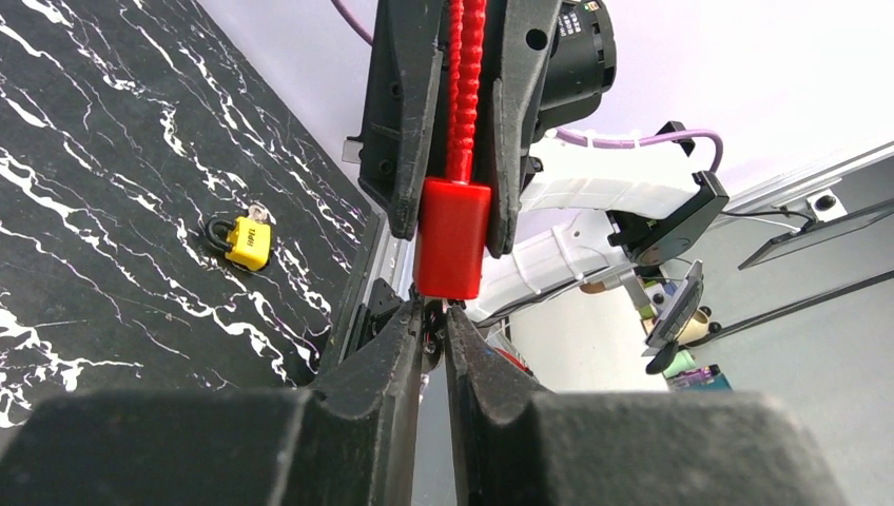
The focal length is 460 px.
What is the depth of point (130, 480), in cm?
3.0
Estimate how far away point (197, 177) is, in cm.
47.5
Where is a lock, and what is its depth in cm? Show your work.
Location: (247, 245)
Opposite edges: (206, 223), (271, 252)
Span in pixels = sqrt((271 - 206)**2 + (252 - 223)**2) = 71 px
True span ~ 6.8 cm
Distance from the camera = focal length * true span / span in pixels = 460 * 6.8 / 71 = 44.1 cm
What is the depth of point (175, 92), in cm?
50.1
